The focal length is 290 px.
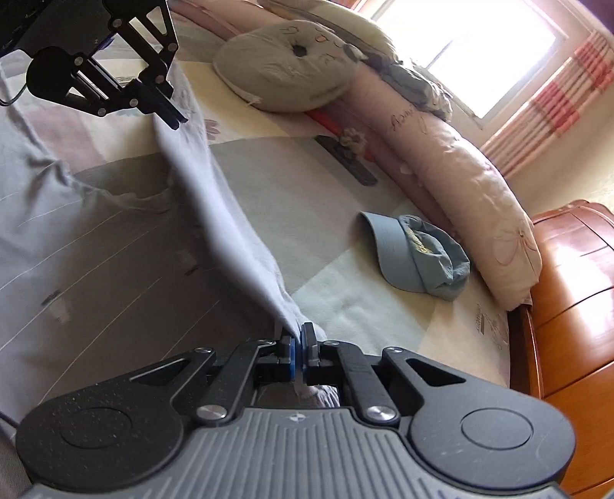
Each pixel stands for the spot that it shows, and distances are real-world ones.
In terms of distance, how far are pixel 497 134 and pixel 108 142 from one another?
2350mm

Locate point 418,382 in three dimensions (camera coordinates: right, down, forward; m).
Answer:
(0.033, 0.032, 0.068)

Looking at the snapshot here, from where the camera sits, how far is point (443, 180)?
0.612 metres

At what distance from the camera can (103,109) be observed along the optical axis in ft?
0.494

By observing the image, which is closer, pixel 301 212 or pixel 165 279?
pixel 165 279

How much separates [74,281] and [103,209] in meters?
0.077

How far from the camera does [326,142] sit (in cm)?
59.4

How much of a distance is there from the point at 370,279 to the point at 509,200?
58.2 cm

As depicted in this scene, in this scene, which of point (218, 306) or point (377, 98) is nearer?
point (218, 306)

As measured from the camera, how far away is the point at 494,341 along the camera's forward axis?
53.1 cm

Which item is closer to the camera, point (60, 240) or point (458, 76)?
point (60, 240)

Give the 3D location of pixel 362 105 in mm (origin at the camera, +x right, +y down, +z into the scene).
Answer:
(163, -402, 634)

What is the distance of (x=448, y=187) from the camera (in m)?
0.612

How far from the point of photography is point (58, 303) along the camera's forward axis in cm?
15.9

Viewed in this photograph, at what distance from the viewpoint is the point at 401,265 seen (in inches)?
16.74

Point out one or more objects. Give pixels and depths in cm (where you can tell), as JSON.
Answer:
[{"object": "round grey cushion", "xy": [284, 69], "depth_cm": 52.2}, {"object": "blue cap", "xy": [418, 257], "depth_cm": 43.7}, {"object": "long pink bolster", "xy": [453, 172], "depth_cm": 60.1}, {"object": "wooden headboard", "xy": [576, 307]}]

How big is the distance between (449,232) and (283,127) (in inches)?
19.04

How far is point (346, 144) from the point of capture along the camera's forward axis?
57.8 cm
